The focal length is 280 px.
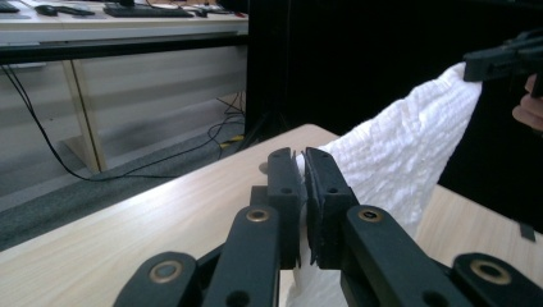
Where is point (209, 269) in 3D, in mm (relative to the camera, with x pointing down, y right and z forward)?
(27, -15, 65)

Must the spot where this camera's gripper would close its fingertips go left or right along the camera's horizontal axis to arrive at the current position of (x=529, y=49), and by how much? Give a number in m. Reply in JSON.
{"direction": "right", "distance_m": 0.227}

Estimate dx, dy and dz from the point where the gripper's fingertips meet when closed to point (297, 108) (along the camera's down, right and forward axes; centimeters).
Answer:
(-24.0, 12.3, 130.5)

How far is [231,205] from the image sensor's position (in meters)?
0.47

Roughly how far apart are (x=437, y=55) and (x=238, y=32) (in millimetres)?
894

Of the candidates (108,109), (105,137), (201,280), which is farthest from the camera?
(105,137)

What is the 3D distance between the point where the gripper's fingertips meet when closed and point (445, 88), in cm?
20.9

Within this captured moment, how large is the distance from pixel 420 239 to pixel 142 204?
460 millimetres

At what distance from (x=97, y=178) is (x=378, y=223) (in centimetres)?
162.2

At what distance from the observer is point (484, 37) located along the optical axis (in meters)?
0.83

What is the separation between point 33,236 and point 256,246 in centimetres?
141.4

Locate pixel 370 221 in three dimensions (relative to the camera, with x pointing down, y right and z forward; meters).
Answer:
(0.017, 0.024, 0.068)

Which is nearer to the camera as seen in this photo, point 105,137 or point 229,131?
point 105,137

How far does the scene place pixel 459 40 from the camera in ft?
2.87

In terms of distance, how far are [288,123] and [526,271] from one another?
1.15 meters

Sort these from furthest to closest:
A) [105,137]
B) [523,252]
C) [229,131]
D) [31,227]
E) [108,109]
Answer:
1. [229,131]
2. [105,137]
3. [108,109]
4. [31,227]
5. [523,252]

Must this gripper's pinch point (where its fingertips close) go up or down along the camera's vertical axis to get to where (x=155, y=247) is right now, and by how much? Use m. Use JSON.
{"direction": "down", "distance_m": 0.124}

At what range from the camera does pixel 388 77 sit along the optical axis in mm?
1065

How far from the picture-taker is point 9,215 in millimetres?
1149

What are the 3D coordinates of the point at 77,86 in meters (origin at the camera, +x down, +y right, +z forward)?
(-0.296, -0.852, 1.210)

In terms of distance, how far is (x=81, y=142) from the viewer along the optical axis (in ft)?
4.52

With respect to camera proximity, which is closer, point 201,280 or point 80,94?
point 201,280

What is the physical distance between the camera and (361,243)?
61mm

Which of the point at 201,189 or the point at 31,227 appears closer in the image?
the point at 201,189

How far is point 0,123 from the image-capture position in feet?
3.47

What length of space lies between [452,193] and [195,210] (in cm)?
51.7

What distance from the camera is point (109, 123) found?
4.621 ft
